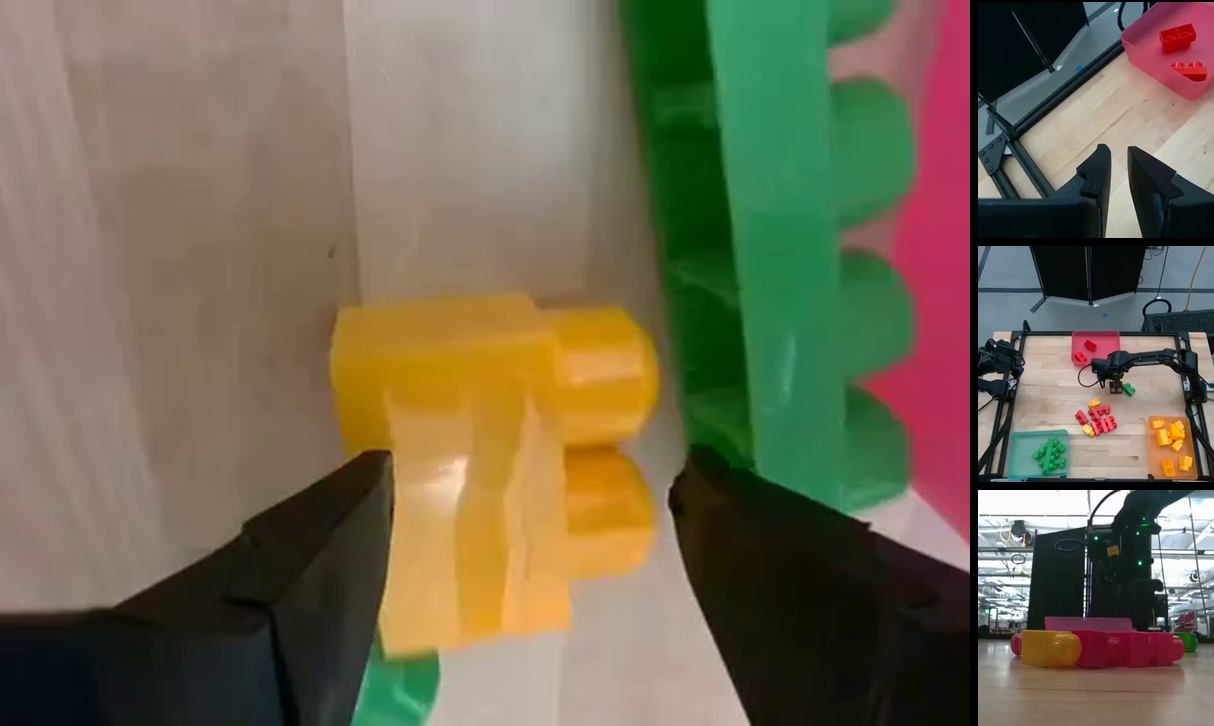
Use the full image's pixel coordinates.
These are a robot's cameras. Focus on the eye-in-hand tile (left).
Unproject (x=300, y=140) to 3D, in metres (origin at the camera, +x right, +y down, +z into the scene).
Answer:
(-0.036, -0.043, 0.125)

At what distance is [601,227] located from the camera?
140 mm

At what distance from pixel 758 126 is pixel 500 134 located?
0.164 feet

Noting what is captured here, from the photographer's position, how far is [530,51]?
12.6 cm

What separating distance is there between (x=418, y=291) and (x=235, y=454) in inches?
2.18

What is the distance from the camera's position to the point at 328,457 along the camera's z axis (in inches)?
5.87

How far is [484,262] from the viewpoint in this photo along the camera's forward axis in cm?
13.9

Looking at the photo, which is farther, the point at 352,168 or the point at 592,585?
the point at 592,585

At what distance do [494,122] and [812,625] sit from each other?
0.334 feet

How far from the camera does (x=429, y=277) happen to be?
138 millimetres

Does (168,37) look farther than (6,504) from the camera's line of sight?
No

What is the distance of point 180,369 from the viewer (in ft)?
0.446

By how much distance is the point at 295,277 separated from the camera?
0.133 metres

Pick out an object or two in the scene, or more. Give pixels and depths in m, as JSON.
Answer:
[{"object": "green block", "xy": [774, 240], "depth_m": 0.107}]

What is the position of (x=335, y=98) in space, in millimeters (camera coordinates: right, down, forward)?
(-28, -50, 123)

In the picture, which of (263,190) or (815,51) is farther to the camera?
(263,190)

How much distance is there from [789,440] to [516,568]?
53mm

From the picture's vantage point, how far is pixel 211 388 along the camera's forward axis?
139 mm
